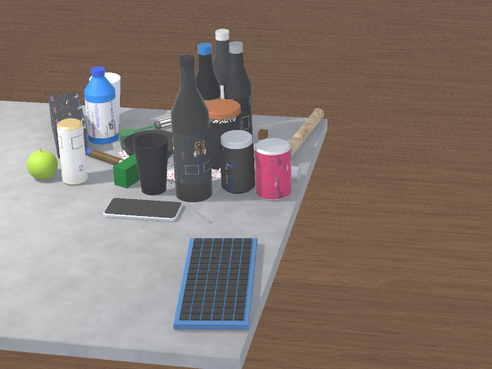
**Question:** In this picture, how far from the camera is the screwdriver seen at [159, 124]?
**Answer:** Somewhere near 302 cm.

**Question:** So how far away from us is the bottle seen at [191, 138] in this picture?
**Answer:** Somewhere near 264 cm.

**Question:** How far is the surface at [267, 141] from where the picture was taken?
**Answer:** It's about 270 cm away.

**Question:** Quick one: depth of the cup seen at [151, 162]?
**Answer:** Depth: 270 cm.

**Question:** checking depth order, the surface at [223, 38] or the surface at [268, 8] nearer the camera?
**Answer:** The surface at [223, 38], by the look of it.

